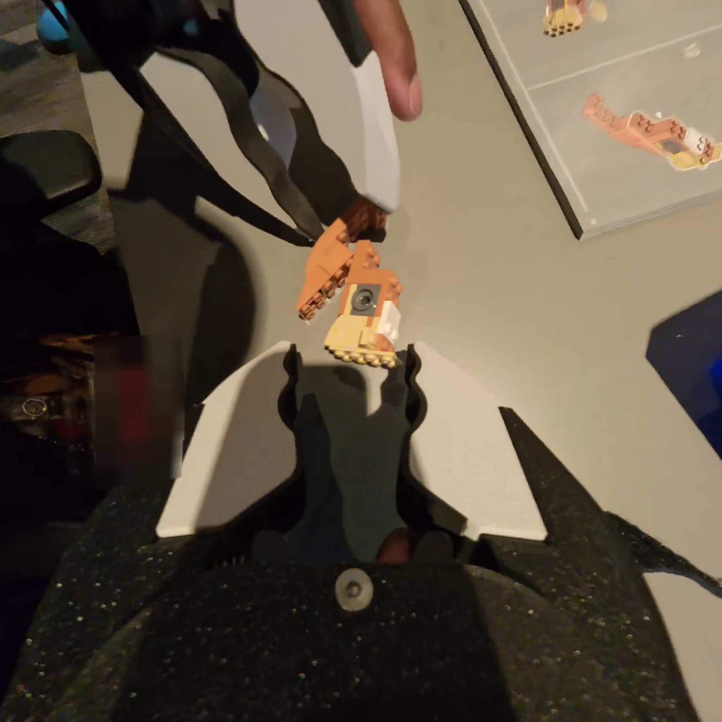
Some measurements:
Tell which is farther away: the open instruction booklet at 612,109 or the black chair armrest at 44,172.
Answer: the black chair armrest
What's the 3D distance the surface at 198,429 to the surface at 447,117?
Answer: 21.5 cm
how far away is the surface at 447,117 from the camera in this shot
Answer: 19.3 cm
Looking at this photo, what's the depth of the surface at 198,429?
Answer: 8.2 cm
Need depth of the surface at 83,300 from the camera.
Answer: 18.5 cm
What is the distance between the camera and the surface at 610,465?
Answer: 15.0 cm
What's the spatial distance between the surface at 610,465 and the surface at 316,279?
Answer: 16.4 cm
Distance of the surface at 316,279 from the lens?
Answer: 16.1 cm
